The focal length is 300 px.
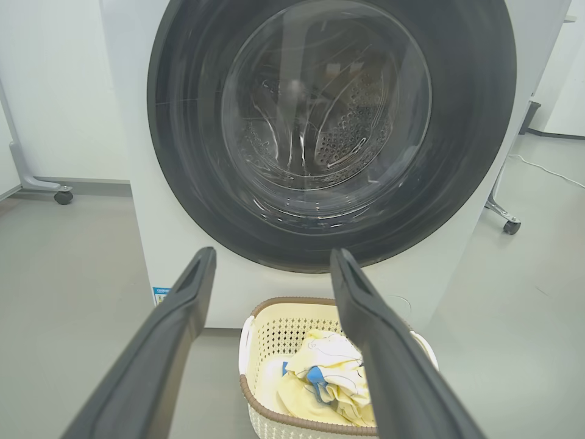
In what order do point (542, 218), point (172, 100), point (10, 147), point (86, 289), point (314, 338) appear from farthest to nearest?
point (542, 218), point (10, 147), point (86, 289), point (314, 338), point (172, 100)

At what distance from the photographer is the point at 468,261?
0.984 meters

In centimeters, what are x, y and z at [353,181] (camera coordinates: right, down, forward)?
(9.9, -6.4, 51.0)

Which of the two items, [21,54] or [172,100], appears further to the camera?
[21,54]

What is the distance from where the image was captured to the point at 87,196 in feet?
3.759

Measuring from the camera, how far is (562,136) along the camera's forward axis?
2964mm

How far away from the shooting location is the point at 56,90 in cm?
93.7

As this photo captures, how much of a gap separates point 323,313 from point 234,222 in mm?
258

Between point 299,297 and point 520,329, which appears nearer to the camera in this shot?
point 299,297

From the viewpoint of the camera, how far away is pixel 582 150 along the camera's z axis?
254.2 centimetres

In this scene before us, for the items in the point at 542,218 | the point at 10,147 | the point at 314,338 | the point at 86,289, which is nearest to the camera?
the point at 314,338

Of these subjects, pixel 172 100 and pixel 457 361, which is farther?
pixel 457 361

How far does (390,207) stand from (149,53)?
400 mm

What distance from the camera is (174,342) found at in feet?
0.239

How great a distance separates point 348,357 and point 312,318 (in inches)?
4.88

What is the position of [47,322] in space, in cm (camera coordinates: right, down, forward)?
(-54.3, 23.1, 61.9)

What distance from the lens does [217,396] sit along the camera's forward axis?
532 millimetres

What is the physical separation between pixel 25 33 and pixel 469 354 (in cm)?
151.8

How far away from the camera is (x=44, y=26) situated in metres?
0.836

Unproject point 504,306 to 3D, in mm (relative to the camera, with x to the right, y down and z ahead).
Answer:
(557, 229, 824)

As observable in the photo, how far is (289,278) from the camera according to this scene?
0.570 meters

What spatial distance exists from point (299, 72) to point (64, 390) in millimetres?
671

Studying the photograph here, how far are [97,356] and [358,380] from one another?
0.499 metres
